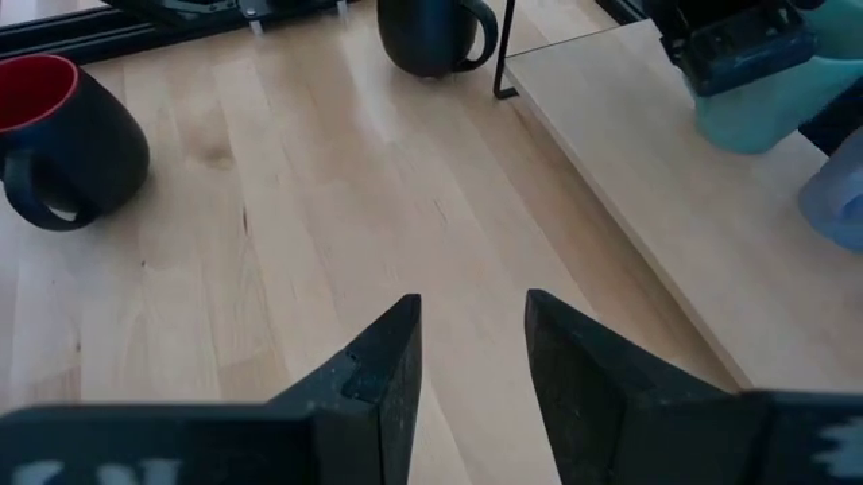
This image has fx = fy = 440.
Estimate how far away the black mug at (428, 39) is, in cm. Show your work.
Actual size ≈ 11.7 cm
Opposite edges: (382, 39), (496, 39)
Size in pixels = 496 - 382 = 114 px
Distance from the camera = focal length * actual size / size in pixels = 440 * 11.7 / 114 = 45.2 cm
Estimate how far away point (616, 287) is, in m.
0.35
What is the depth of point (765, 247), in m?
0.33
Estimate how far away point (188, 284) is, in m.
0.35
